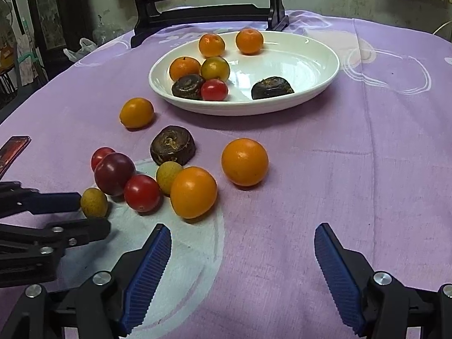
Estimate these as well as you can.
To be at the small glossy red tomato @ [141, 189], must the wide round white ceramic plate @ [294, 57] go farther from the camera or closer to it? closer
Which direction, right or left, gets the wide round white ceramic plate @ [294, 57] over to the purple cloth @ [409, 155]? right
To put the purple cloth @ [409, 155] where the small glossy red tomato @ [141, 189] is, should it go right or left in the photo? left
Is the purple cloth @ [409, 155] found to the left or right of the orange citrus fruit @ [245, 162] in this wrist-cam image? right
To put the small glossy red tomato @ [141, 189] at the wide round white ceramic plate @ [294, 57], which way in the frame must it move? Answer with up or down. up
